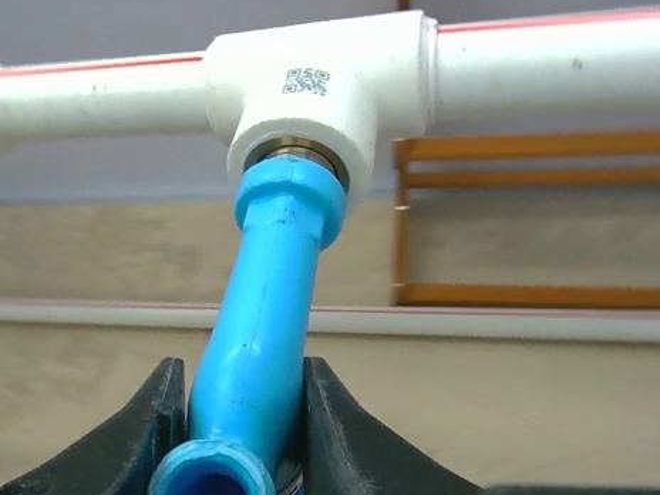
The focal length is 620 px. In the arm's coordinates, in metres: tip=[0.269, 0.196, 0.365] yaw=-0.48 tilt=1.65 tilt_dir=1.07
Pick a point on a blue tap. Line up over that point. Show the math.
Blue tap: pixel (262, 313)
Spot straight below the gripper: (243, 371)
Gap right in the image ≈ 0.011 m
Gap up in the image ≈ -0.007 m, ignoring height (the point only appears above the landing spot because of the viewpoint)
Image right, in the arm's axes = (cos(yaw), sin(yaw)) = (cos(-0.48), sin(-0.48)) = (0.887, -0.462)
Image up, in the arm's axes = (-sin(yaw), cos(yaw)) = (0.462, 0.887)
Move = gap right · image right + gap up · image up = 0.011 · (0.887, -0.462) + (-0.007) · (0.462, 0.887) = (0.007, -0.011) m
Target = tip + move = (0.269, 0.196) + (0.007, -0.011) = (0.276, 0.185) m
Distance to move = √(0.007² + (-0.011)²) = 0.013 m
Lined up before moving (within 0.02 m)? 0.013 < 0.02, so yes
